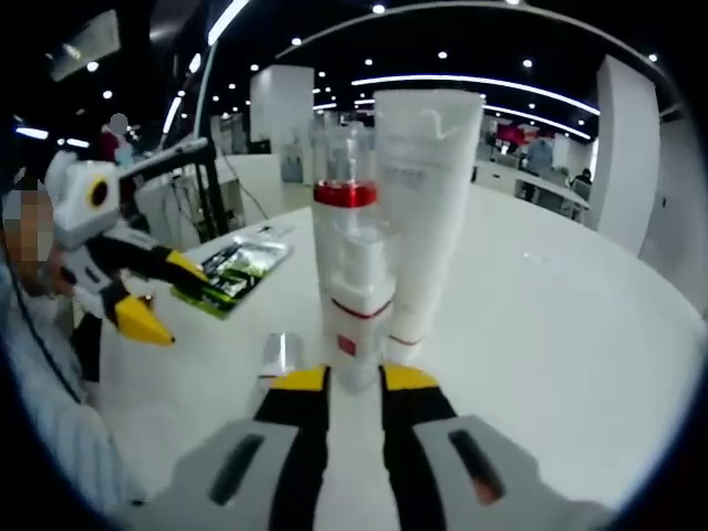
### Tell me the distance between the camera and the spot at <423, 166>. Use cm.
9.7 cm

### Which has the larger distance to the camera, the spot at <197, 363> or the spot at <283, 294>?
the spot at <283, 294>

### Is the spot at <257, 393> or the spot at <541, 210> the nearer one?
the spot at <257, 393>

### Say the depth of the spot at <368, 143>. Use cm.
11.7 cm

